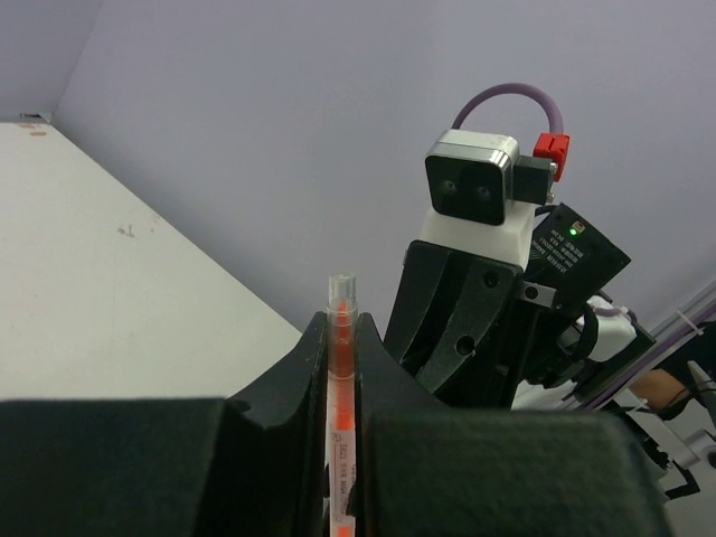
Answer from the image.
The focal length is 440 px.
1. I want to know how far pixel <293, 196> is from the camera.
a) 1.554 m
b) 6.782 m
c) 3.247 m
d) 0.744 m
d
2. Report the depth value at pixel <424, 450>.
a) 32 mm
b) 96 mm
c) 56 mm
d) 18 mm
a
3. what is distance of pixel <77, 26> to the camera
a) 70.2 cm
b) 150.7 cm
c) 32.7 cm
a
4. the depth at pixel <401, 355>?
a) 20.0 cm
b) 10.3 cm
a
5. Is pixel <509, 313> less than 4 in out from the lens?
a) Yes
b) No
b
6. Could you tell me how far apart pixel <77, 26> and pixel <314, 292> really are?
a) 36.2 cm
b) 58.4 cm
b
